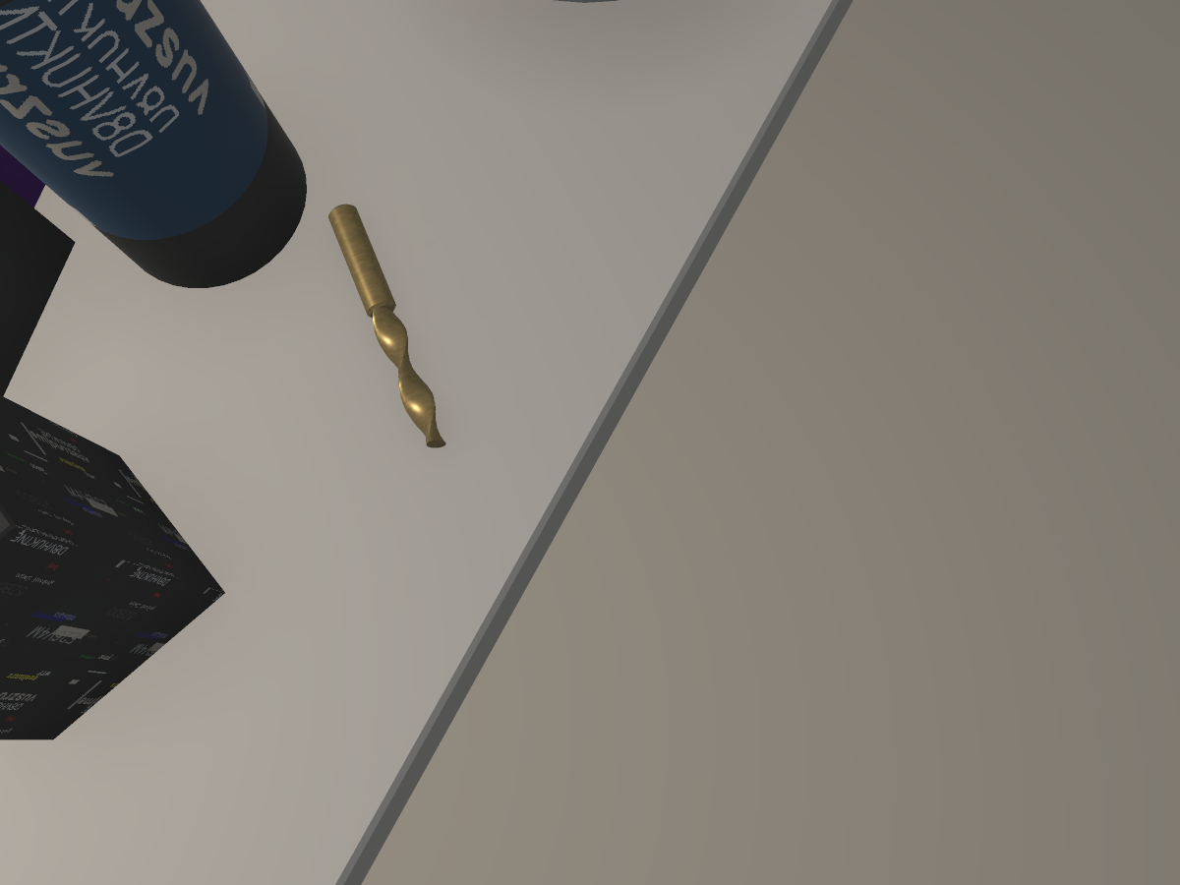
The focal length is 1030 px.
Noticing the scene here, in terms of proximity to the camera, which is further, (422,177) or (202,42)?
(422,177)

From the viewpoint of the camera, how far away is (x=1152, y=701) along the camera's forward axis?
37.28 inches

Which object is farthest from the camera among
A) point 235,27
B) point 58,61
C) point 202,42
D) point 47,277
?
point 235,27

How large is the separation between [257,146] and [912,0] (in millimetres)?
1030

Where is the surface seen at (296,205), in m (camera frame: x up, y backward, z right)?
(0.090, -0.390, -0.111)

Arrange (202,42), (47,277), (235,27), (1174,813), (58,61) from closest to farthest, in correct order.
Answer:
(58,61)
(202,42)
(47,277)
(235,27)
(1174,813)

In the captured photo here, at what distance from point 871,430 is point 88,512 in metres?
0.857

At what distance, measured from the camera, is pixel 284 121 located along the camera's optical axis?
1.341ft

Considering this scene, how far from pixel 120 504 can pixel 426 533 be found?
3.87 inches

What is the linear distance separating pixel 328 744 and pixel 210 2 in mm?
304

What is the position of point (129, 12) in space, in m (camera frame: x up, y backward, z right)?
(0.115, -0.275, -0.123)

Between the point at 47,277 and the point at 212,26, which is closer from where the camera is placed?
the point at 212,26

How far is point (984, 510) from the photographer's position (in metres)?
1.007

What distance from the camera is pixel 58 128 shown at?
289mm

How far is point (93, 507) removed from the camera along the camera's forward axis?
304 mm

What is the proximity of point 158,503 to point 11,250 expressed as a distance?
0.106 meters

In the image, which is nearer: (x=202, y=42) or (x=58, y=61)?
(x=58, y=61)

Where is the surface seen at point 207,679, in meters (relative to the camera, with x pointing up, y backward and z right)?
(-0.081, -0.350, -0.130)

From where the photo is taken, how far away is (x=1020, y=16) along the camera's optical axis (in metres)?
1.155

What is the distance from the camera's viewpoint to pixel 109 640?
32.2 cm

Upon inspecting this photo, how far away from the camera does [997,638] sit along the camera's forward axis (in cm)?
97.3

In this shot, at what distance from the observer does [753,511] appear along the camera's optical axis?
1025 millimetres
